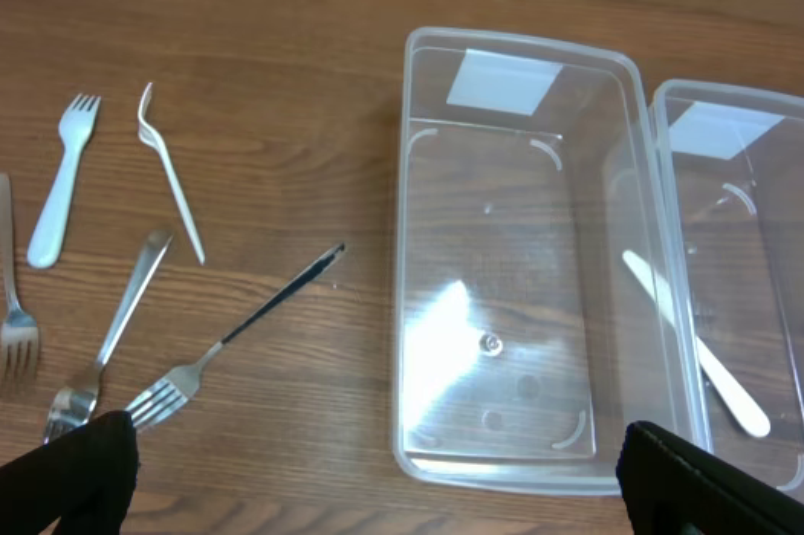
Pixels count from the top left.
When the thin white plastic fork at (x=150, y=136) is pulled away from the cream knife at (x=743, y=407), which side of the thin white plastic fork at (x=150, y=136) goes last, right or left?
Answer: right
Which way does the cream knife at (x=743, y=407) travel if it's shoved outward, away from the photo's middle, left or right?
Answer: right
Is the thin white plastic fork at (x=150, y=136) most distant from the left or right edge of the photo?
Answer: right
